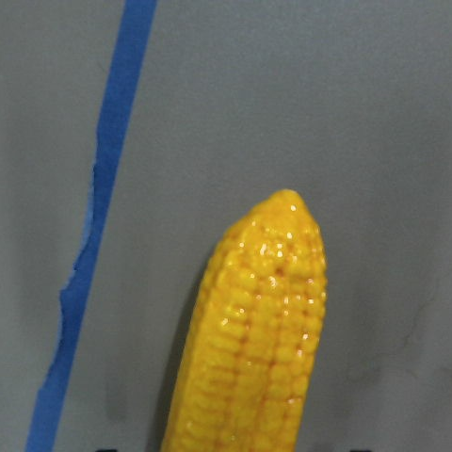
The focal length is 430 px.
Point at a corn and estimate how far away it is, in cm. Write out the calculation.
Pixel: (256, 320)
Endpoints: (193, 313), (317, 342)
Size in pixels = √((317 - 193)² + (342 - 313)²) = 127 px
Real size ≈ 3.6 cm
Depth = focal length × real size / size in pixels = 430 × 3.6 / 127 = 12.2 cm
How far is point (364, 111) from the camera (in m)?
0.15
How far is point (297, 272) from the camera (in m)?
0.12
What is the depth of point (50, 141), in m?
0.15
